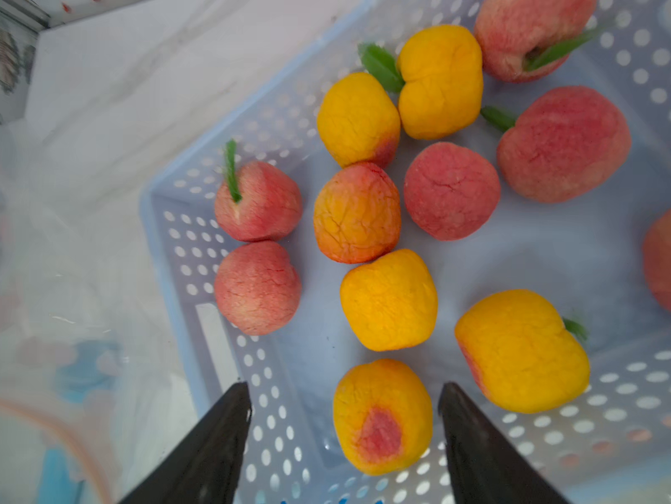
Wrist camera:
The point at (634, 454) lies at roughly 11.6 centimetres from the camera.
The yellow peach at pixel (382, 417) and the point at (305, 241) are 14.3 centimetres apart.
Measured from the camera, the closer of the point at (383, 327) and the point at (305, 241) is the point at (383, 327).
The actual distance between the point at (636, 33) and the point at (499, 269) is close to 14.3 centimetres.
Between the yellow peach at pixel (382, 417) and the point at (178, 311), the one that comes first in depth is the yellow peach at pixel (382, 417).
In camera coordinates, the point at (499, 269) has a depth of 19.4 centimetres.
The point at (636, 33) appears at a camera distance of 14.9 centimetres.
